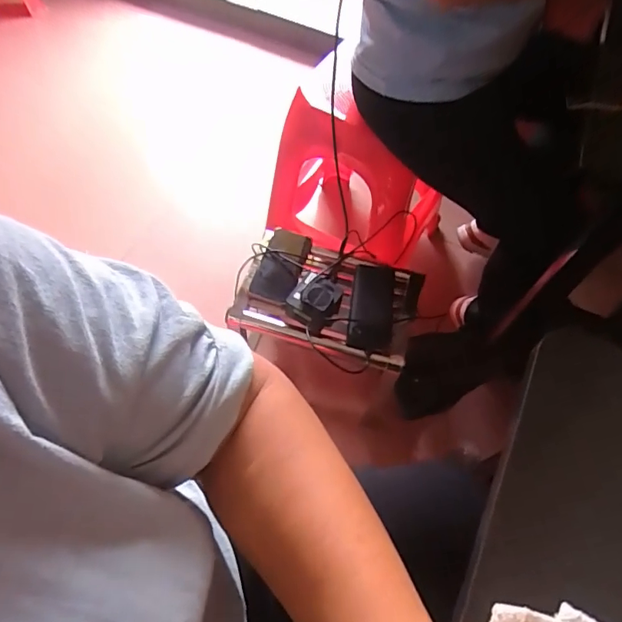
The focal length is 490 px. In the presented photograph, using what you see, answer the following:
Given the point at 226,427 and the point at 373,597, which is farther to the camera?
the point at 226,427

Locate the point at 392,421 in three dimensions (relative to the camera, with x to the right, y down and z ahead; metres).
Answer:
(0.172, 0.233, 1.029)

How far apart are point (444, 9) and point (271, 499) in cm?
63.9

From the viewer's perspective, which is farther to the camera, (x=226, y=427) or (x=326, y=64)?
(x=326, y=64)

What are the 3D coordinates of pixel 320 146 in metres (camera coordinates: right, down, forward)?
(0.019, -0.319, 0.937)

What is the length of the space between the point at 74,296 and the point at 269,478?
13.7 cm

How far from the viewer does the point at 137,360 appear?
219mm

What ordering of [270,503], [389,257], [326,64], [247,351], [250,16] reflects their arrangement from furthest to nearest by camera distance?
[250,16], [326,64], [389,257], [247,351], [270,503]

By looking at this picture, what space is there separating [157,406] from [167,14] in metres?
1.923

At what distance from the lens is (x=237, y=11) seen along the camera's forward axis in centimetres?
168.6

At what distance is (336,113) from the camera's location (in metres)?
0.887

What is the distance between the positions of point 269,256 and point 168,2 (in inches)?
50.64

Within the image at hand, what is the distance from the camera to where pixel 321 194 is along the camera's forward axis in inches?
63.52

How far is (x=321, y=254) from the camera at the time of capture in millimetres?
933

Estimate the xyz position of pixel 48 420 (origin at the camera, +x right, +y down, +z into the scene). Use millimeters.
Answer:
(-101, 42, 190)

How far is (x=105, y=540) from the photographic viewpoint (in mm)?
205

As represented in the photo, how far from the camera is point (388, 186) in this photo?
38.67 inches

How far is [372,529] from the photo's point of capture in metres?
0.260

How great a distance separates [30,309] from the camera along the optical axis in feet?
0.621

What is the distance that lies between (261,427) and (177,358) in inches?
2.68

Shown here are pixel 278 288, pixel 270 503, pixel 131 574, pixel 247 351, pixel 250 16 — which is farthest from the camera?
pixel 250 16

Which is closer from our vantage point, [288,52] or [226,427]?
[226,427]

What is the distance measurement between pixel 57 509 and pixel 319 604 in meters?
0.130
